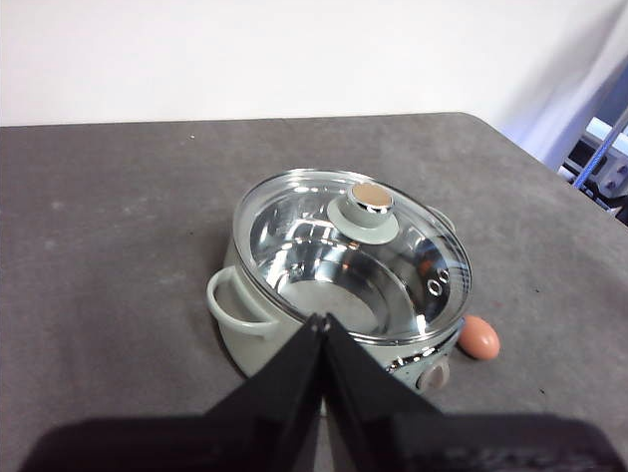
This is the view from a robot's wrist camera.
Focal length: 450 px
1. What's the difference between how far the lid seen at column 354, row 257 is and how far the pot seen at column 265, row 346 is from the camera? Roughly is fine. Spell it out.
Seventeen centimetres
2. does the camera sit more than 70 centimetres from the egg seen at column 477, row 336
No
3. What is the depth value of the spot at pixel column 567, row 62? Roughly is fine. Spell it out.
One hundred thirty centimetres
